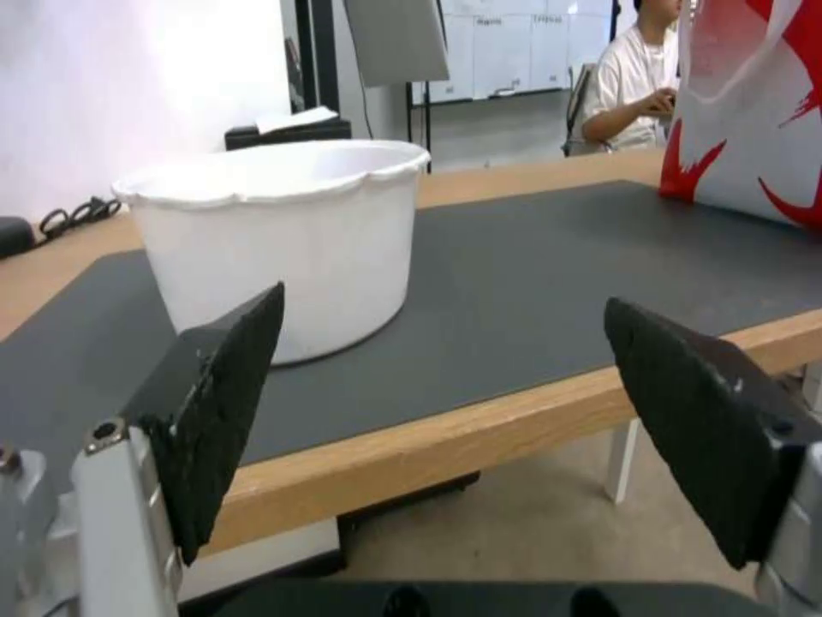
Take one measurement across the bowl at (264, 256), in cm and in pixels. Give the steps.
Real size ≈ 19.0 cm
Opposite edges: (152, 271), (412, 237)
Apparent size = sqrt((412 - 152)^2 + (271 - 237)^2) = 262 px
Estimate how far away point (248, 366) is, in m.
0.110
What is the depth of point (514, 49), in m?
2.936
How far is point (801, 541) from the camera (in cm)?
7.3
